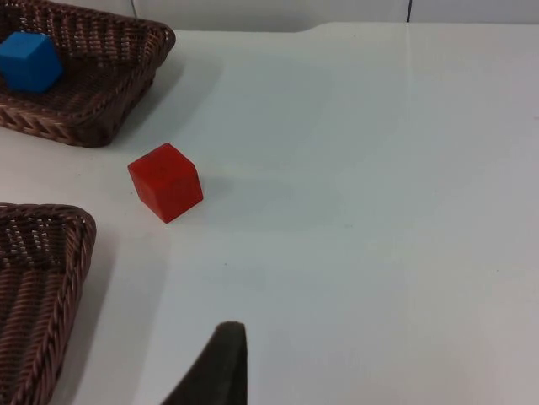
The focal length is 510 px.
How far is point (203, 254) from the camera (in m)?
0.481
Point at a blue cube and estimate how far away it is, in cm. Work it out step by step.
Position in the image: (30, 67)
Opposite edges: (31, 34), (31, 91)
Apparent size = 91 - 34 = 57 px
Physical size ≈ 6.8 cm
Depth = focal length · physical size / apparent size = 510 · 6.8 / 57 = 60.8 cm
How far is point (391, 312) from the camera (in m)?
0.429
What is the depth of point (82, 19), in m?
0.655
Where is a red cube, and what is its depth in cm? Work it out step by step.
Position in the image: (163, 175)
Opposite edges: (149, 153), (184, 211)
Apparent size = √((184 - 149)² + (211 - 153)²) = 68 px
Physical size ≈ 6.6 cm
Depth = focal length · physical size / apparent size = 510 · 6.6 / 68 = 49.5 cm
